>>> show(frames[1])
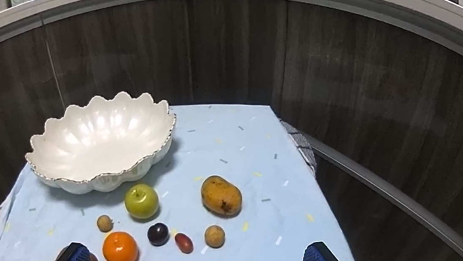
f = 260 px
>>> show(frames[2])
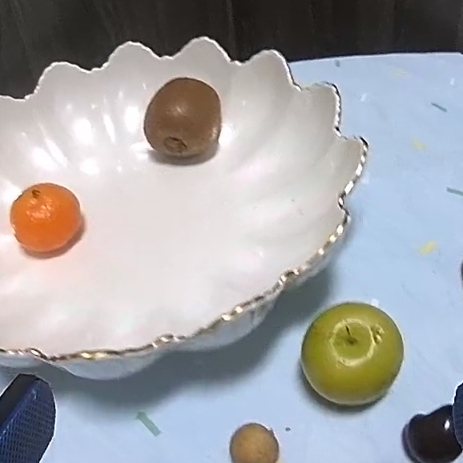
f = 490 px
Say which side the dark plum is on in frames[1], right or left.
left
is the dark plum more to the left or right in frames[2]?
right
